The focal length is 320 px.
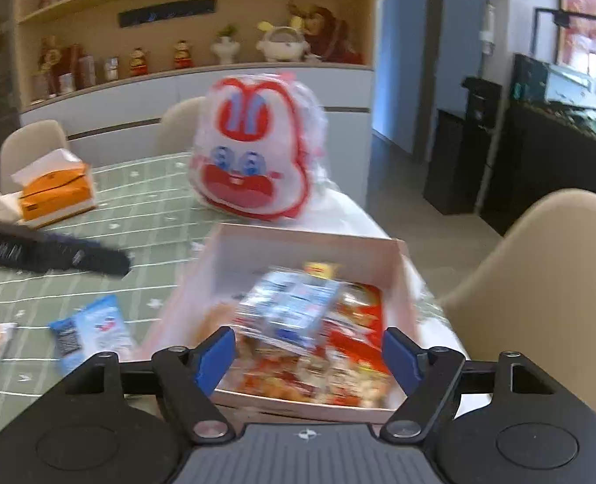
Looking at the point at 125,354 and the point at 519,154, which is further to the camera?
the point at 519,154

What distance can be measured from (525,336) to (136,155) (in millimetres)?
1493

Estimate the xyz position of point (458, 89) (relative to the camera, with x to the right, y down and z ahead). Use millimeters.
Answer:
(1318, -1282, 2275)

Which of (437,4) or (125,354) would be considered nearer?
(125,354)

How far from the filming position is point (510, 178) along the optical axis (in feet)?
5.942

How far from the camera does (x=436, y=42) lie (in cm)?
240.6

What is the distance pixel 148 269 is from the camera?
38.3 centimetres

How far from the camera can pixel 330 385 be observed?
0.217m

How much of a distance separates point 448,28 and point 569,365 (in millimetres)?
2933

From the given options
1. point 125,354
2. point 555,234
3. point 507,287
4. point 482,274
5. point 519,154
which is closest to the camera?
point 125,354

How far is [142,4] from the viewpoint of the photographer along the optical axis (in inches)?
44.80

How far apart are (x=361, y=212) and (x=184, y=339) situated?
1.031 ft

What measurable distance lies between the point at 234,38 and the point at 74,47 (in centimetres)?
83.8

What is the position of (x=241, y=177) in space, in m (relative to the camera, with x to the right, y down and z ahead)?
(-0.079, -0.090, 0.447)

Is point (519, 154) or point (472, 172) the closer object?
point (519, 154)

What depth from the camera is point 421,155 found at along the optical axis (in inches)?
113.55

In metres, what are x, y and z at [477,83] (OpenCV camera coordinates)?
(1.206, -1.097, 1.796)

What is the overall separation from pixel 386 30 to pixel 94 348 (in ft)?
10.324

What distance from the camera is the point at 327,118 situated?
136.1 centimetres

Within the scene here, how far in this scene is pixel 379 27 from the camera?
3.802 ft

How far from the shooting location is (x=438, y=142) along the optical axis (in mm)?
2101

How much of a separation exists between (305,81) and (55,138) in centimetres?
108.9

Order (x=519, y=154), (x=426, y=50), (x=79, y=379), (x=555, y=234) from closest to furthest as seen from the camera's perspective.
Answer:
(x=79, y=379), (x=555, y=234), (x=519, y=154), (x=426, y=50)
